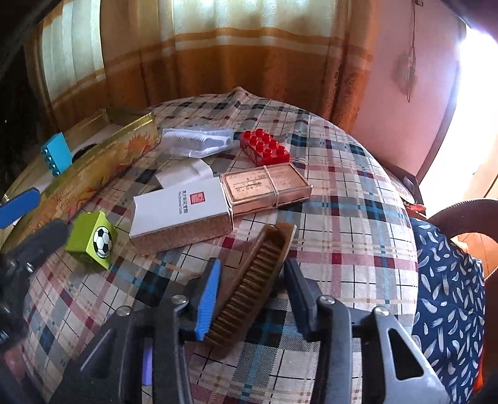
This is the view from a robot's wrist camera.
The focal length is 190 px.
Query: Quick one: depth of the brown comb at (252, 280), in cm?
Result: roughly 11.2 centimeters
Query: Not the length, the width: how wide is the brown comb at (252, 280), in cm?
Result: roughly 2.4 centimeters
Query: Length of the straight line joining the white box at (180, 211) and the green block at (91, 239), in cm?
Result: roughly 7.7 centimeters
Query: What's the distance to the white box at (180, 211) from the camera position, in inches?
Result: roughly 5.1 inches
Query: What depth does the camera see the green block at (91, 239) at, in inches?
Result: roughly 4.2 inches
